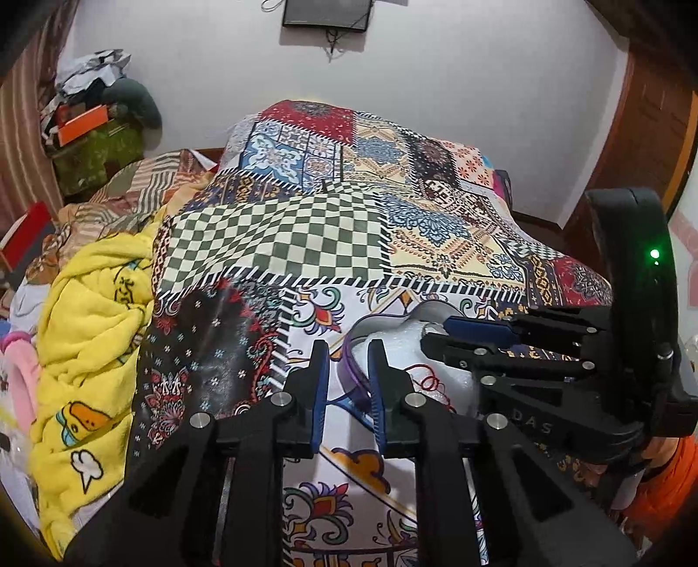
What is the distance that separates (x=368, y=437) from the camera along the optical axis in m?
0.14

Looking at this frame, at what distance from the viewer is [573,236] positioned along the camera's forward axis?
1531mm

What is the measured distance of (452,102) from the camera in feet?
3.70

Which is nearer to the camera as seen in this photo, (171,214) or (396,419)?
(396,419)

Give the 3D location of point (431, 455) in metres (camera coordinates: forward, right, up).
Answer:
(0.053, 0.020, -0.043)

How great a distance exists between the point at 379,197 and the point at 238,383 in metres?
0.26

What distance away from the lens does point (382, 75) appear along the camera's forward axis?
40.56 inches

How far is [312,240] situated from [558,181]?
212.4 centimetres

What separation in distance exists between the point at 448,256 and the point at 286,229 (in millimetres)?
158

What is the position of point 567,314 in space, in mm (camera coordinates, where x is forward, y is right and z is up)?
(128, 138, -21)

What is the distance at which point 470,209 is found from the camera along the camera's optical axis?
21.88 inches

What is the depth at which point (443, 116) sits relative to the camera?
119.3 centimetres

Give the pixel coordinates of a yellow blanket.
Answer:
(83,345)

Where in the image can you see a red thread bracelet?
(425,383)

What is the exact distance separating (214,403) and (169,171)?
2.750 ft

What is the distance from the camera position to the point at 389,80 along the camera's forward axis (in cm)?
105.3

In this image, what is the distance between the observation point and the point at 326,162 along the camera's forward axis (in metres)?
0.53

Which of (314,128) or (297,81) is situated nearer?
(314,128)

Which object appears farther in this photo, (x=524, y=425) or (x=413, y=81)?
(x=413, y=81)
